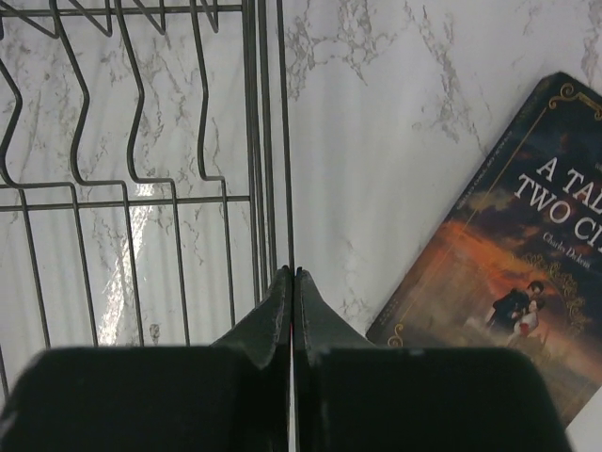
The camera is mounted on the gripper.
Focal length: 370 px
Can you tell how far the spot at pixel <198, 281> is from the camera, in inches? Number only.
10.0
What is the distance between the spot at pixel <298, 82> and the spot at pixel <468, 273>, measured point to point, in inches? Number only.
6.5
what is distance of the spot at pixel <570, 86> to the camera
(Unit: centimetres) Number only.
22.3
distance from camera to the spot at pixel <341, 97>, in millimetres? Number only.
239
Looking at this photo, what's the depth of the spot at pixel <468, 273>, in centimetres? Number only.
23.9
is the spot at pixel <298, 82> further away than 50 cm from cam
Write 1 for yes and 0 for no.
0
